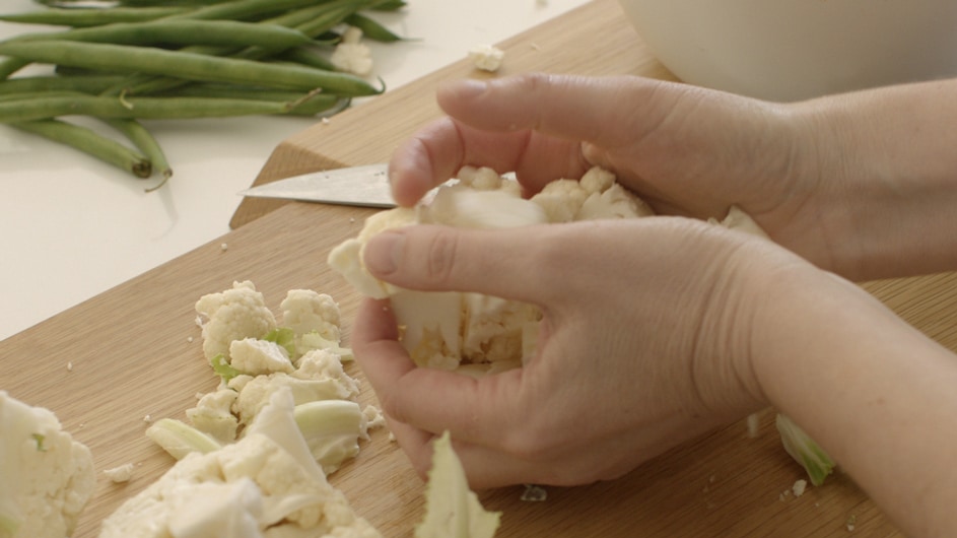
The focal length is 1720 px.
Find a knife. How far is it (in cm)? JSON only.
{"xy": [333, 187], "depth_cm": 72.2}
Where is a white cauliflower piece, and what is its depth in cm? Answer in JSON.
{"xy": [299, 383], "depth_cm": 61.9}
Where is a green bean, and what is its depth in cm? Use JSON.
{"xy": [268, 95], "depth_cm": 86.0}
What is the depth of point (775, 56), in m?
0.717
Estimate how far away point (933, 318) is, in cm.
66.6
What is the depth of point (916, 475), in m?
0.496
